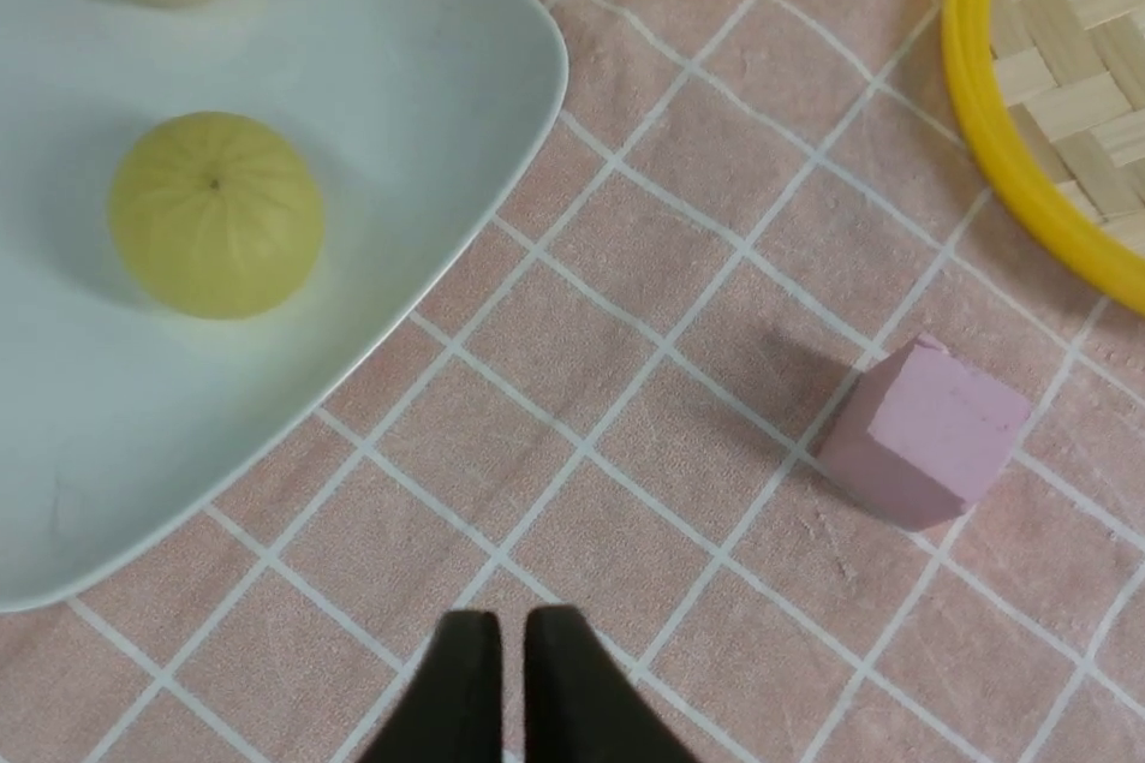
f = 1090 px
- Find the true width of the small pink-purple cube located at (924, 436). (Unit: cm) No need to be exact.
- About 4 cm, judging by the image.
